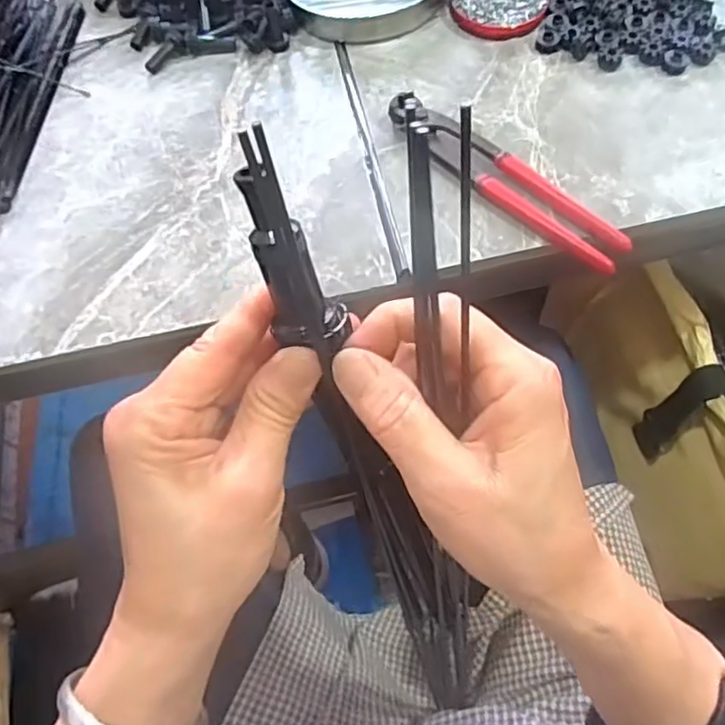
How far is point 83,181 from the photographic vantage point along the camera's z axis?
18.50 inches

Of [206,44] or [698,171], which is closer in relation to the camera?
[698,171]

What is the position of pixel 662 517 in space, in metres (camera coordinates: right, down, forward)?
(0.319, 0.164, 0.663)

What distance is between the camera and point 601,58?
1.544 feet

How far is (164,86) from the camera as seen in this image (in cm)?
50.5

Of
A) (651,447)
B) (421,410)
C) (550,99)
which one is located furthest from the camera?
(651,447)

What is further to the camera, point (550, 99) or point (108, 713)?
point (550, 99)

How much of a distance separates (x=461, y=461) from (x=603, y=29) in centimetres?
42.6

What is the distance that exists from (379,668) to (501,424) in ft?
1.310

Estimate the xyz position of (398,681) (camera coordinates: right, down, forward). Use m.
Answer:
(0.032, 0.266, 0.548)

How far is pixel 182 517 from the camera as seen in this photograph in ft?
0.745

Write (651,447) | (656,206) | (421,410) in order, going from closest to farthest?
(421,410), (656,206), (651,447)

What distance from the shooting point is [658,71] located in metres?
0.466

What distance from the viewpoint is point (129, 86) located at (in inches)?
19.93

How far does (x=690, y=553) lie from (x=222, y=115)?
618 millimetres

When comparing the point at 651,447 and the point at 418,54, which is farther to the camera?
the point at 651,447

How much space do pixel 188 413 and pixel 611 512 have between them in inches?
14.44

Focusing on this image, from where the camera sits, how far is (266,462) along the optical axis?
23.7 cm

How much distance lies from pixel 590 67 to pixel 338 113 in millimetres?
203

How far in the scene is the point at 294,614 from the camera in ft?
1.740

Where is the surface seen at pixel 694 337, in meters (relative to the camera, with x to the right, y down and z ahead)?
(0.307, -0.024, 0.567)

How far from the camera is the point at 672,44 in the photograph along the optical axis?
0.467m

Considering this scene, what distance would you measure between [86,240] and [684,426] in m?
0.541
